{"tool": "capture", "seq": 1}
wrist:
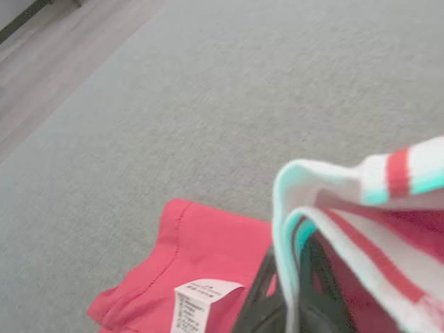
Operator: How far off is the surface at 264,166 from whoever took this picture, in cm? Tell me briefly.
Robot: Looks like 27 centimeters.
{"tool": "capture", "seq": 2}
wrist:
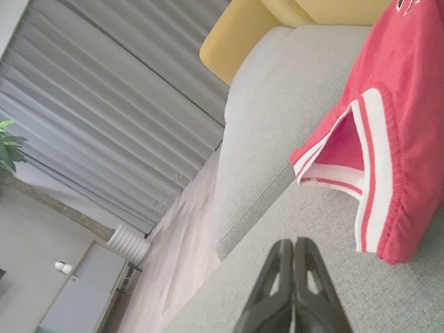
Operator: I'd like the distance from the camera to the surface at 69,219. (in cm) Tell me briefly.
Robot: Around 385 centimeters.
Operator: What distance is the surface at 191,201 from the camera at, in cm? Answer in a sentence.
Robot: It's roughly 336 centimeters from the lens.
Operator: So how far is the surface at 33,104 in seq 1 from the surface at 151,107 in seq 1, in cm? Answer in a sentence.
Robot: It comes to 138 centimeters.
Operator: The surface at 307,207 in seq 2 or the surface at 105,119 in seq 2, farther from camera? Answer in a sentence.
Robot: The surface at 105,119 in seq 2, it's more distant.
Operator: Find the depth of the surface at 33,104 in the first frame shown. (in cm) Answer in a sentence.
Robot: That's 160 centimeters.
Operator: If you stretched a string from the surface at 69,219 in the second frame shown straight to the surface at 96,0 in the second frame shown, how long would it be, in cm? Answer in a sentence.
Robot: They're about 208 centimeters apart.
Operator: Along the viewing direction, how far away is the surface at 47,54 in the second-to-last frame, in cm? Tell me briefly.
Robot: Maybe 189 centimeters.
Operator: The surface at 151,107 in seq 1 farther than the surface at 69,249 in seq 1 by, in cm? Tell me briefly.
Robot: About 7 centimeters.
